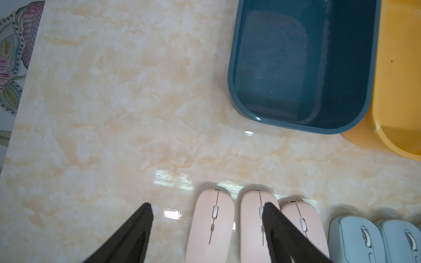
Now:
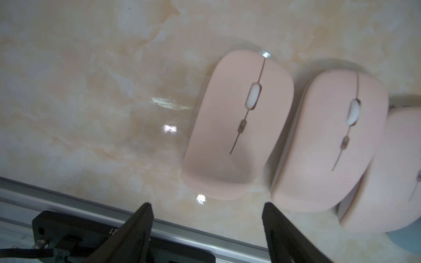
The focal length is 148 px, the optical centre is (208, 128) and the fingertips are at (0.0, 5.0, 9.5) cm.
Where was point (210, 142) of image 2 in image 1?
[198, 238]
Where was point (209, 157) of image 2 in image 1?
[199, 247]
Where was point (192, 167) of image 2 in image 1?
[191, 255]
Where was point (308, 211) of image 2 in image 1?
out of view
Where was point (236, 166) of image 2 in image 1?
[214, 250]
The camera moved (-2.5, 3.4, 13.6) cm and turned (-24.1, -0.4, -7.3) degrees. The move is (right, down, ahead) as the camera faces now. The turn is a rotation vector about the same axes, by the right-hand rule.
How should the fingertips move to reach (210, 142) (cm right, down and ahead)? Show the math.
Same point in image 1: (198, 238)
Lens distortion: small
Corrected for the turn = (198, 238) rotated by (24.1, 0.4, 7.3) degrees = (193, 159)
Disparity in x = 193 - 210 = -17 px
Pixels from centre = 193 - 208 = -15 px
Depth = (focal length * move right - pixels from centre * move ahead) / disparity = (148 * (-2.5) - (-15) * 13.6) / (-17) = (-370 - (-204)) / (-17) = -166 / (-17) = 9.8 cm
Right of the camera = (x - centre x) * depth / focal length = (210 - 208) * 9.8 / 148 = 0.1 cm
Down from the camera = (y - centre y) * depth / focal length = (142 - 128) * 9.8 / 148 = 0.9 cm
Offset = (right, down, depth) - fingertips = (0.1, 0.9, 9.8) - (0.0, 5.0, 9.5) = (0.1, -4.1, 0.3) cm
Is that point where the fingertips would close? no
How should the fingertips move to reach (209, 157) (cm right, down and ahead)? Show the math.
Same point in image 1: (199, 247)
Lens distortion: small
Corrected for the turn = (199, 247) rotated by (24.1, 0.4, 7.3) degrees = (193, 165)
Disparity in x = 193 - 209 = -16 px
Pixels from centre = 193 - 208 = -15 px
Depth = (focal length * move right - pixels from centre * move ahead) / disparity = (148 * (-2.5) - (-15) * 13.6) / (-16) = (-370 - (-204)) / (-16) = -166 / (-16) = 10.4 cm
Right of the camera = (x - centre x) * depth / focal length = (209 - 208) * 10.4 / 148 = 0.1 cm
Down from the camera = (y - centre y) * depth / focal length = (157 - 128) * 10.4 / 148 = 2.0 cm
Offset = (right, down, depth) - fingertips = (0.1, 2.0, 10.4) - (0.0, 5.0, 9.5) = (0.1, -3.0, 0.9) cm
Is that point where the fingertips would close? no
